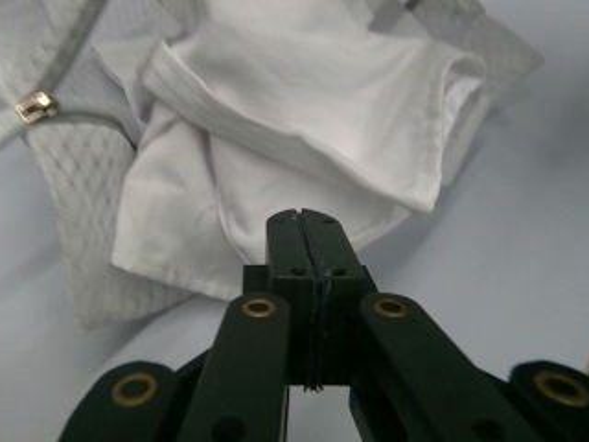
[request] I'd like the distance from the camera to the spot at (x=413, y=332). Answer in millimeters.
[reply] 65 millimeters
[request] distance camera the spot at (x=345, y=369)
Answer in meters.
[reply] 0.079 meters
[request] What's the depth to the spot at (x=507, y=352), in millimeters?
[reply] 165 millimeters
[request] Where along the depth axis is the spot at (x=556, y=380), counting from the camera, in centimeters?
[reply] 6.1 centimeters
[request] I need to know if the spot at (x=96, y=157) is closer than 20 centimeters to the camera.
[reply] yep
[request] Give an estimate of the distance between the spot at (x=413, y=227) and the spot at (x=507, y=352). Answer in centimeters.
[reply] 6.3 centimeters
